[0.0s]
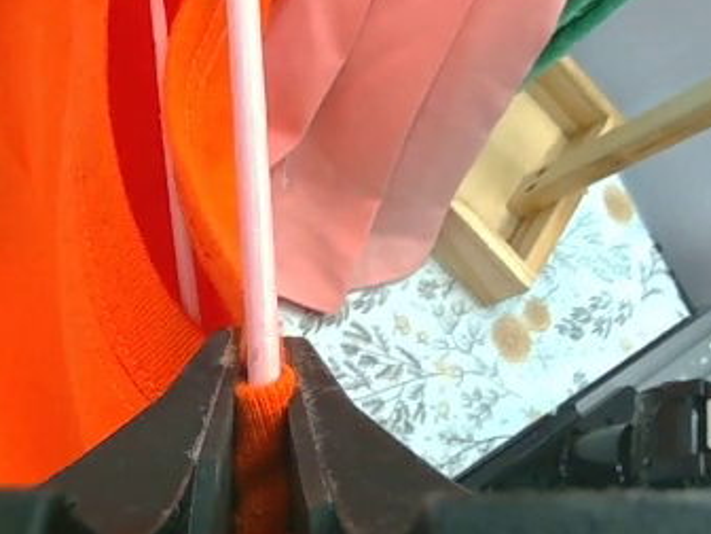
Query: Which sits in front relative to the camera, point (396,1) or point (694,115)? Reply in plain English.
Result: Comparing point (396,1) with point (694,115), the nearer to the camera is point (396,1).
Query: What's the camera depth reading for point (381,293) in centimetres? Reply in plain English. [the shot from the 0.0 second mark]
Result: The distance from the camera to point (381,293) comes out to 62.3 cm.
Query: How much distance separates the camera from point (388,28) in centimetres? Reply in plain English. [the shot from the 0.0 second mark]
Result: The distance from the camera to point (388,28) comes out to 46.9 cm.
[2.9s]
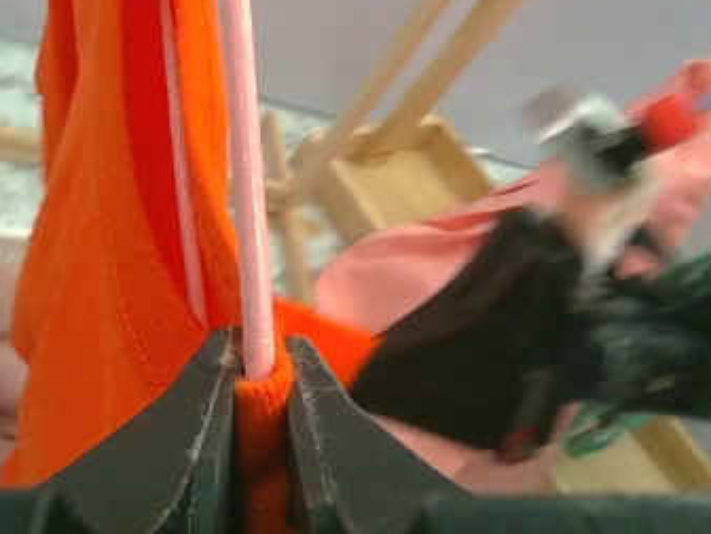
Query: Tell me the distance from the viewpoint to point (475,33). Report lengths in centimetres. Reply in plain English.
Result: The distance from the camera to point (475,33) comes out to 86.8 cm.
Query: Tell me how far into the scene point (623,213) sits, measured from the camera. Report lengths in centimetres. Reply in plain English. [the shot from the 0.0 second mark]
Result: Relative to the camera, point (623,213) sits at a depth of 81.9 cm.
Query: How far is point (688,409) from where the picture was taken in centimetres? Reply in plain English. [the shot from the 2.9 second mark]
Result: Point (688,409) is at a depth of 37.9 cm.
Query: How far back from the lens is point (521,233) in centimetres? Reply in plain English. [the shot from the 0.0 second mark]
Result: The image puts point (521,233) at a depth of 69.5 cm.
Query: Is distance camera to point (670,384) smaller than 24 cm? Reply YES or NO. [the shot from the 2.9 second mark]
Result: NO
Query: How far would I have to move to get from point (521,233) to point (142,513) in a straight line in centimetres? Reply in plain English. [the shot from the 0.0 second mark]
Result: Between point (521,233) and point (142,513), the distance is 64.4 cm.
